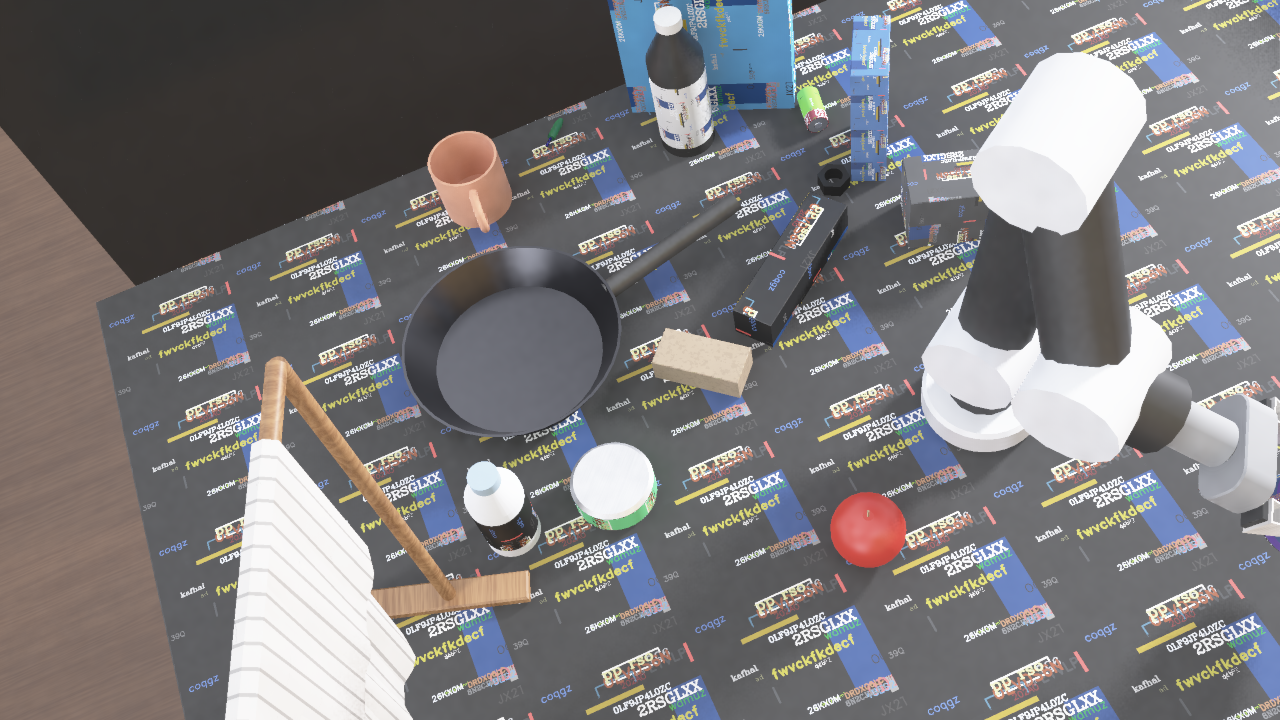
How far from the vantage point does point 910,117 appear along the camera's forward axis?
1.52 m

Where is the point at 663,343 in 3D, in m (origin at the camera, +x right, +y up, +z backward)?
(0.025, 0.017, -1.375)

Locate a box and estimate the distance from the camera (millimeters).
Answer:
[790,269], 1385 millimeters

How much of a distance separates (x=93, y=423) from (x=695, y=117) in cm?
147.6

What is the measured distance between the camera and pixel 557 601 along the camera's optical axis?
50.31 inches

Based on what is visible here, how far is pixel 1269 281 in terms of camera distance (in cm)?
134.4

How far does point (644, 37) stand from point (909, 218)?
14.38 inches

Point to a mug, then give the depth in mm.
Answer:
(466, 166), 1554 mm

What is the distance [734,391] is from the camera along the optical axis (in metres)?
1.35

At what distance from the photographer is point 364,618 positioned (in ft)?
3.24

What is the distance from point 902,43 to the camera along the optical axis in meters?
1.58

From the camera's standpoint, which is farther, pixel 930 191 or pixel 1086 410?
pixel 930 191

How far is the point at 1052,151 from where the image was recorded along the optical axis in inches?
35.50

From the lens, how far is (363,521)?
4.444 feet

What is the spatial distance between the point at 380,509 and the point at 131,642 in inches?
51.01

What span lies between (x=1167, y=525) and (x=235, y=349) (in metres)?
1.01

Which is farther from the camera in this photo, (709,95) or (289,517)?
(709,95)

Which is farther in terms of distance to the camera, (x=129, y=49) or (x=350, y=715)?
(x=129, y=49)

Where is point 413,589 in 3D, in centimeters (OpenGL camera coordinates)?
(-22.5, -22.8, -129.4)
